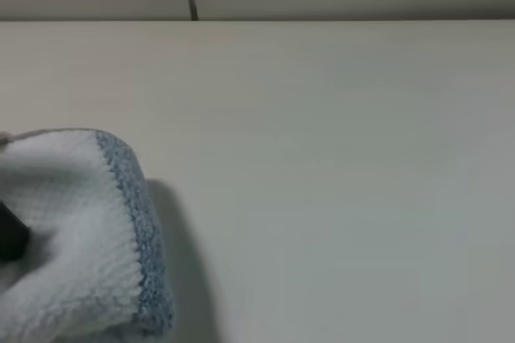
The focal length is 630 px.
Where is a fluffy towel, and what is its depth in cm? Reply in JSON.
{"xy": [87, 290], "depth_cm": 36.5}
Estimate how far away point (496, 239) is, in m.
0.47
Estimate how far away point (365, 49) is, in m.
0.63
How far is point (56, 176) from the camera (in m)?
0.44
